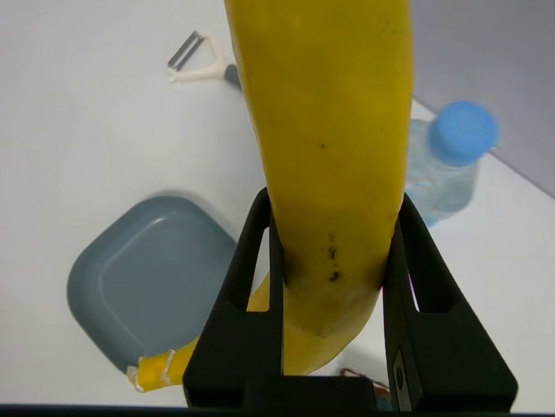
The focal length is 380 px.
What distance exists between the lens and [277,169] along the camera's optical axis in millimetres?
87

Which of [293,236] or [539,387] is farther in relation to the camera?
[539,387]

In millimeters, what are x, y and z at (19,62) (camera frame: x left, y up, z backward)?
(273, 154, -408)

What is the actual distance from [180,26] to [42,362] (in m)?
0.360

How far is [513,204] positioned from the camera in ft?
1.198

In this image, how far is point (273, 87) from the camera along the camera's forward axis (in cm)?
7.3

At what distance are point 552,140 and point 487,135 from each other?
0.179m

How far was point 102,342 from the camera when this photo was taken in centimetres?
32.0

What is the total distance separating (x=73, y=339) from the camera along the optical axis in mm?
323

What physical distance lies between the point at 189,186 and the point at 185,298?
10.6 cm

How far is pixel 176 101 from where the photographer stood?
39.6 centimetres

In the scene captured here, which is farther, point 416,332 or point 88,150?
point 88,150

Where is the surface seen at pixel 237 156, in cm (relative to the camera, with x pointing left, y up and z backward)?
(3.9, 5.2, -37.7)

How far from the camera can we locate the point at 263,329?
0.239 feet

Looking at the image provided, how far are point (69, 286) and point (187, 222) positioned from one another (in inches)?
4.48

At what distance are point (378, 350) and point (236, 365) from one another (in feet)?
0.945

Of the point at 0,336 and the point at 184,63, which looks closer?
the point at 0,336

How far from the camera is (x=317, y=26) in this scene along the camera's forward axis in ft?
0.207

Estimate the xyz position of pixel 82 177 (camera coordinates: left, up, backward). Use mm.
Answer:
(187, 30, -368)

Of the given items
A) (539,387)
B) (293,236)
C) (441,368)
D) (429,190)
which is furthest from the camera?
(539,387)

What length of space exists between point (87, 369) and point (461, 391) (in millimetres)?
333

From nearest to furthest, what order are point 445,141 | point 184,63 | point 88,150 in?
1. point 445,141
2. point 88,150
3. point 184,63

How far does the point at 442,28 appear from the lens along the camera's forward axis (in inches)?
12.21
